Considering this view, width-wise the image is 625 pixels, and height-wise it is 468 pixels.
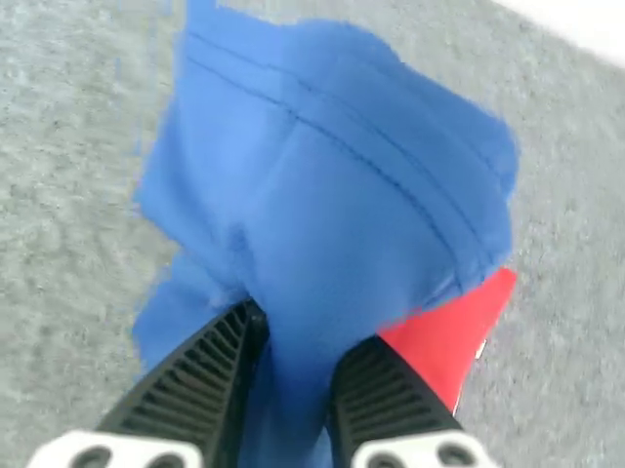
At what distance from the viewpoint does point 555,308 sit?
393mm

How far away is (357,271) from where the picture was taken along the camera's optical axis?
104mm

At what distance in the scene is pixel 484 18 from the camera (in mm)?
410

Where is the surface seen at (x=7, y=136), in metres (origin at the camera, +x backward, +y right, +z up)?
(-0.256, -0.183, 0.057)

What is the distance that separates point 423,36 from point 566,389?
0.331m

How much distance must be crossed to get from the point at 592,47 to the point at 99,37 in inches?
18.07

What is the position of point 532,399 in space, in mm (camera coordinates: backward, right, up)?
(-370, 176, -138)

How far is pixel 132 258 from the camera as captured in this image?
0.271 metres

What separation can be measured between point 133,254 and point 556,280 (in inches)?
13.84

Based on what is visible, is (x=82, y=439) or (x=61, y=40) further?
(x=61, y=40)

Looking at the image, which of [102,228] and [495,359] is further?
[495,359]

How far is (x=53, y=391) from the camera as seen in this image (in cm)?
24.7

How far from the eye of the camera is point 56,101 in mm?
268

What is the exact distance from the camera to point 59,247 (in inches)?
10.15

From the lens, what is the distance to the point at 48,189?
26.0 centimetres

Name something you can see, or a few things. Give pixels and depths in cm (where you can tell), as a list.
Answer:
- grey mat [59, 146]: 26.5 cm
- red shirt [448, 336]: 24.7 cm
- blue shirt [331, 195]

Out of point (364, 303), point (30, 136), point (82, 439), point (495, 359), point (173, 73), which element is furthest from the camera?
point (495, 359)

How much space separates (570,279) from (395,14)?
0.929ft
